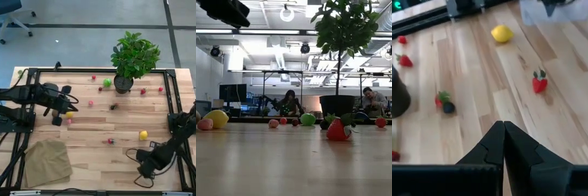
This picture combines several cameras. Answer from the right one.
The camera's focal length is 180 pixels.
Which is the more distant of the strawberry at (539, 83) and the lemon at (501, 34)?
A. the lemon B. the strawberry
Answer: A
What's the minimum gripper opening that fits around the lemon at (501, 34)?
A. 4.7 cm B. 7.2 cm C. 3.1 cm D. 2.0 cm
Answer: A
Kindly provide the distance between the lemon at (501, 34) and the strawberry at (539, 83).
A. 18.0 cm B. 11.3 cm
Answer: A
